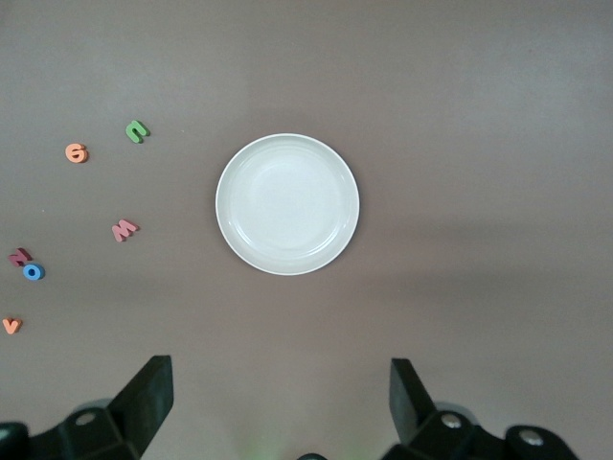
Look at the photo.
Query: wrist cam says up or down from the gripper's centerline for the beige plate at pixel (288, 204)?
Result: Up
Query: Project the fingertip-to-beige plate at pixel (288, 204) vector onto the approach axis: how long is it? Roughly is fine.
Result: 38 cm
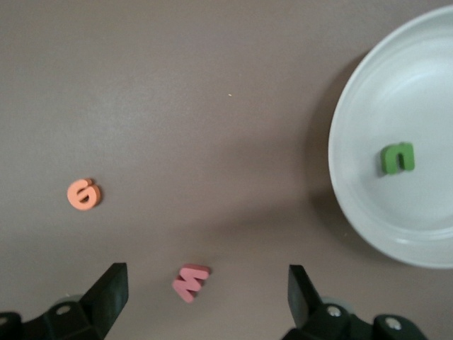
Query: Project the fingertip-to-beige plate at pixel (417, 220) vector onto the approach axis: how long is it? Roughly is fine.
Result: 7 cm
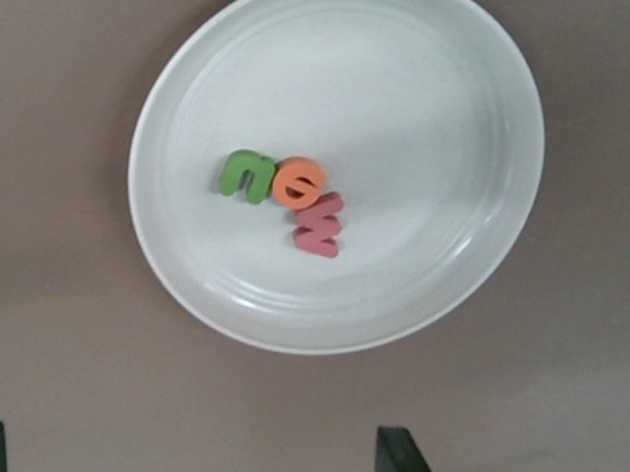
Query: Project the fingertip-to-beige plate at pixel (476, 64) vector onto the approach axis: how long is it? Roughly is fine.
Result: 13 cm
